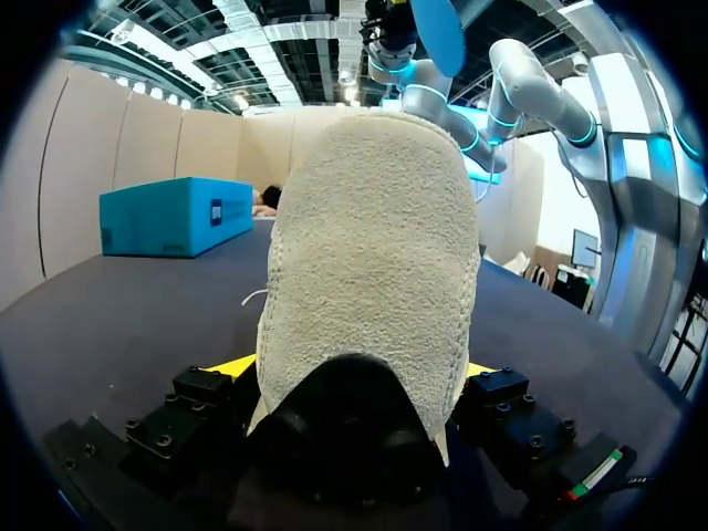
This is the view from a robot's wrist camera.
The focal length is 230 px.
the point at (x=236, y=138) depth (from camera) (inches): 85
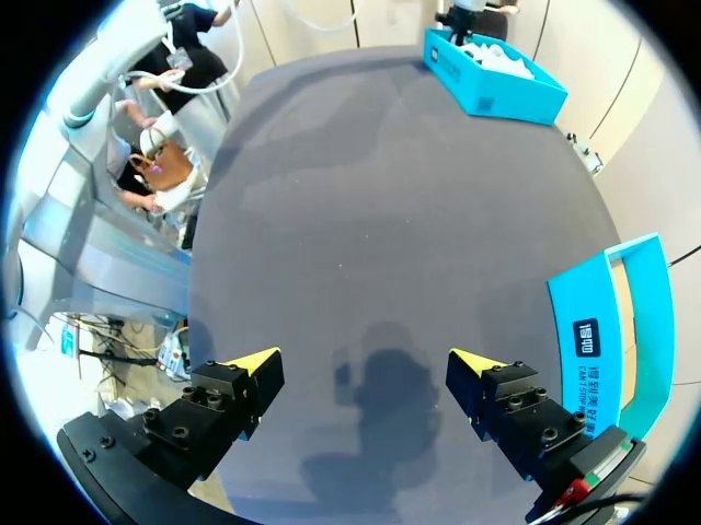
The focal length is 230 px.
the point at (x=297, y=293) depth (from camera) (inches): 13
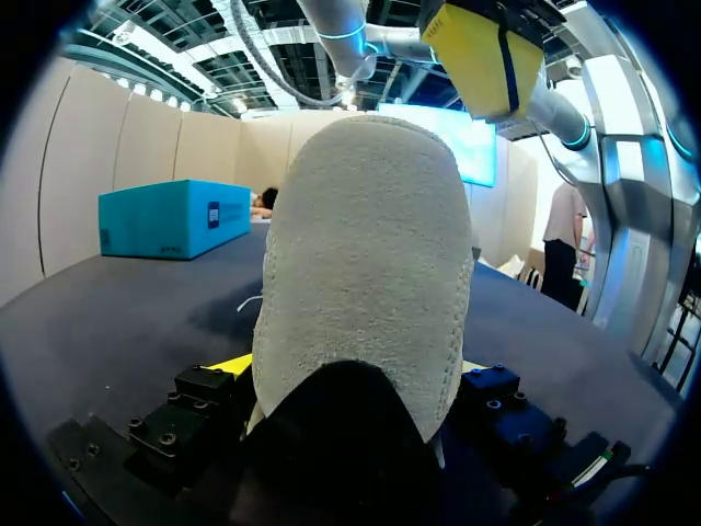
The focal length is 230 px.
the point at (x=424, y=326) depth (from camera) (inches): 3
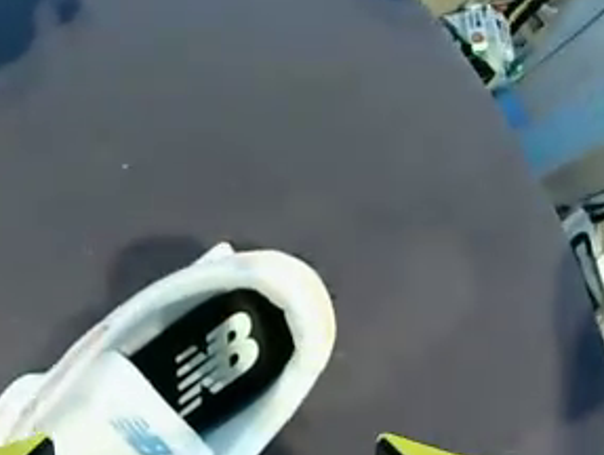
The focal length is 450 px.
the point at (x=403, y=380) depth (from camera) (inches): 11
